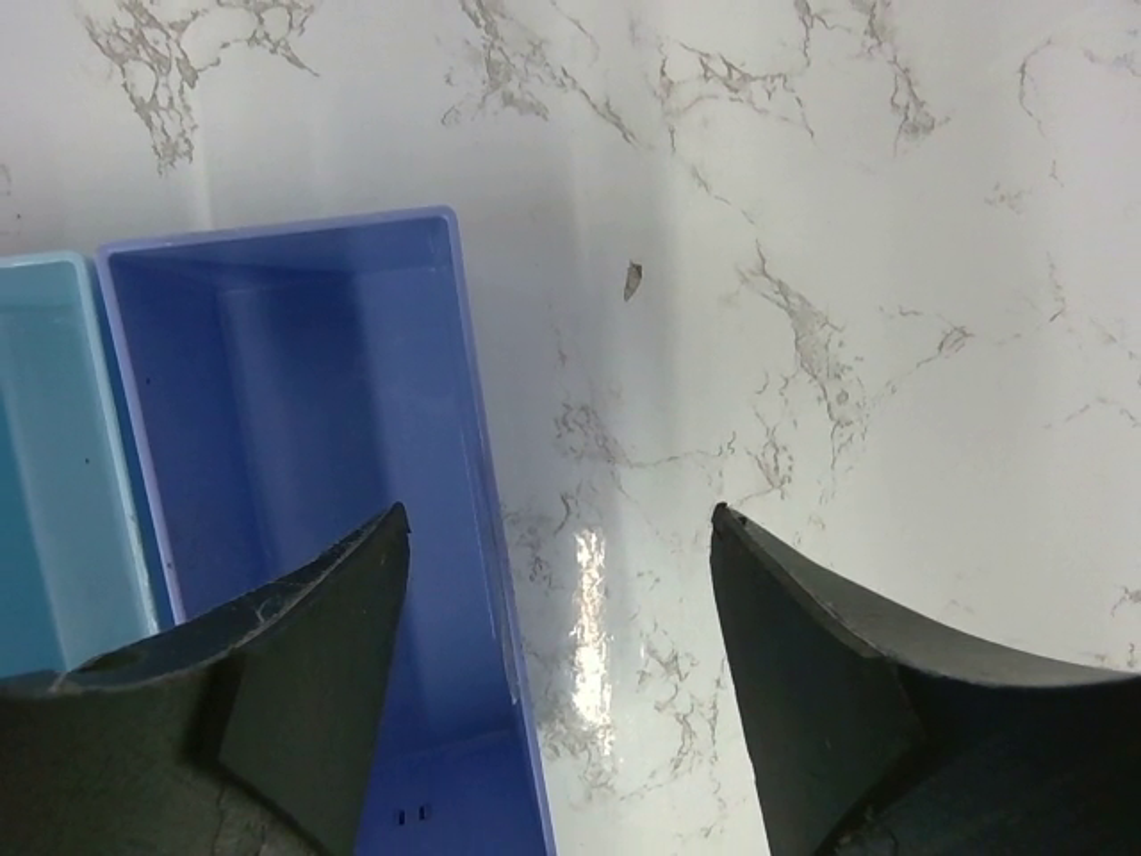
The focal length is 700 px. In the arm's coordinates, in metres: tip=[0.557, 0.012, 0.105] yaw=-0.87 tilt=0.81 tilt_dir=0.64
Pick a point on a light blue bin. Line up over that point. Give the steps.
Light blue bin: at (77, 601)
Going straight down, the gripper lands at: (542, 476)
Error right in the picture: about -0.151 m
Error up in the picture: about -0.039 m
Picture right, in the arm's axes = (cos(yaw), sin(yaw)) = (cos(-0.87), sin(-0.87)) = (0.645, -0.764)
Picture up, in the arm's axes = (-sin(yaw), cos(yaw)) = (0.764, 0.645)
Move = error right * picture right + error up * picture up = -0.151 * (0.645, -0.764) + (-0.039) * (0.764, 0.645) = (-0.127, 0.090) m
New position = tip + move = (0.557, 0.012) + (-0.127, 0.090) = (0.430, 0.102) m
Length of the move = sqrt((-0.127)^2 + 0.090^2) = 0.156 m
Lined up to begin with (within 0.02 m)? 0.156 >= 0.02, so no
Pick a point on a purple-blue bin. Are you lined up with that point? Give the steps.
Purple-blue bin: at (303, 396)
Going straight down, the gripper lands at: (542, 476)
Error right in the picture: about -0.075 m
Error up in the picture: about 0.027 m
Picture right, in the arm's axes = (cos(yaw), sin(yaw)) = (cos(-0.87), sin(-0.87)) = (0.645, -0.764)
Picture up, in the arm's axes = (-sin(yaw), cos(yaw)) = (0.764, 0.645)
Move = error right * picture right + error up * picture up = -0.075 * (0.645, -0.764) + 0.027 * (0.764, 0.645) = (-0.028, 0.075) m
New position = tip + move = (0.557, 0.012) + (-0.028, 0.075) = (0.529, 0.087) m
Length of the move = sqrt((-0.028)^2 + 0.075^2) = 0.080 m
Lined up (within 0.02 m)? 0.080 >= 0.02, so no
